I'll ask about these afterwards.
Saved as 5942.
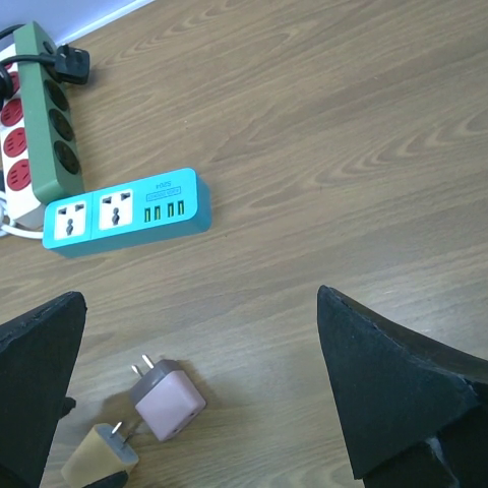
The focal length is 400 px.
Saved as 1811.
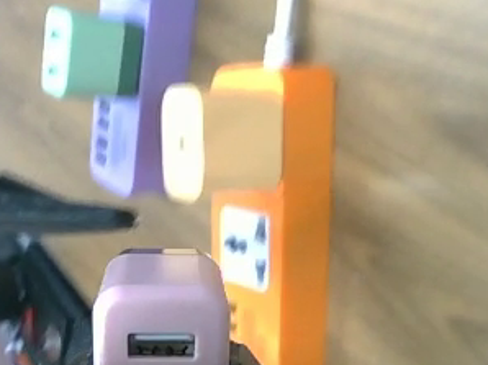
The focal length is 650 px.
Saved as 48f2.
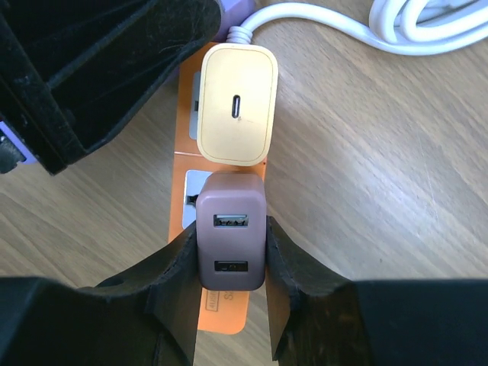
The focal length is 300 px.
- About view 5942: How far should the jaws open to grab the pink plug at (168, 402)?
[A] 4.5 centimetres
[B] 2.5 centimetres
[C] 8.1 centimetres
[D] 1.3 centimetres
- A
